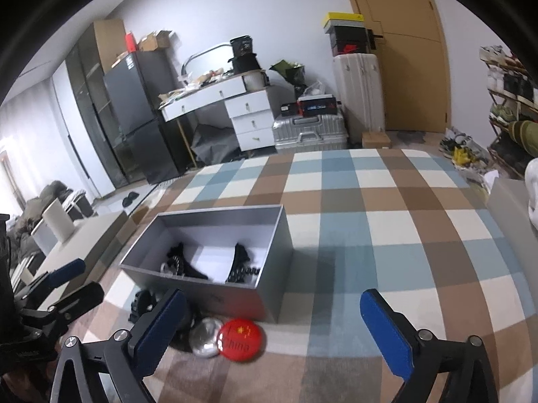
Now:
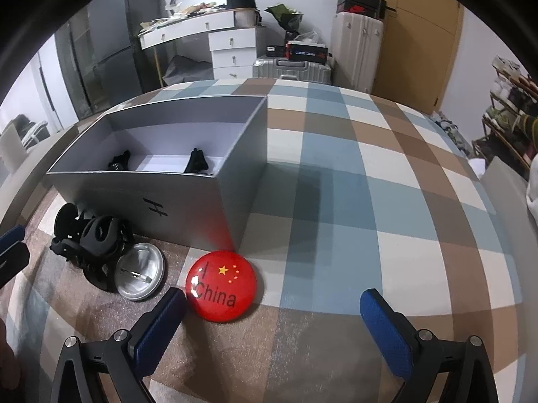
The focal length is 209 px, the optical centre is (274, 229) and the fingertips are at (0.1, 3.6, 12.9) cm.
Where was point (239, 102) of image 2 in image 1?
[264, 212]
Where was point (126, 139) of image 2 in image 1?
[178, 234]
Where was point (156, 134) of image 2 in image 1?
[203, 232]
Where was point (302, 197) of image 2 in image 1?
[321, 275]
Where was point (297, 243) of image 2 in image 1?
[318, 312]
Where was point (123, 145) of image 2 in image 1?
[176, 238]
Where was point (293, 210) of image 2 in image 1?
[315, 287]
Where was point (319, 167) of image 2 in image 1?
[334, 247]
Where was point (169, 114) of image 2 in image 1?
[211, 219]
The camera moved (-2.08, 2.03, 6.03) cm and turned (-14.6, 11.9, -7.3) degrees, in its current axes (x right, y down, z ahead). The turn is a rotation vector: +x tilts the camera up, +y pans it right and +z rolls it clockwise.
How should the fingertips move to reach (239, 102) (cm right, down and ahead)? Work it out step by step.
In image 1: (264, 212)
Lens distortion: too large to triangulate
Estimated depth ≈ 13.8 cm
Right of the camera ≈ -2.7 cm
Down from the camera ≈ -9.8 cm
Offset = (right, down, depth) - fingertips = (-2.7, -9.8, 13.8) - (0.1, 3.6, 12.9) = (-2.8, -13.4, 0.9) cm
Is that point where the fingertips would close? no
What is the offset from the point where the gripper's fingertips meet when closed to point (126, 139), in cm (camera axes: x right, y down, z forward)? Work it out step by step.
In image 1: (178, 234)
Lens distortion: too large to triangulate
Estimated depth ≈ 17.2 cm
Right of the camera ≈ -16.3 cm
Down from the camera ≈ -10.0 cm
Offset = (right, down, depth) - fingertips = (-16.3, -10.0, 17.2) - (0.1, 3.6, 12.9) = (-16.4, -13.6, 4.3) cm
Is that point where the fingertips would close? no
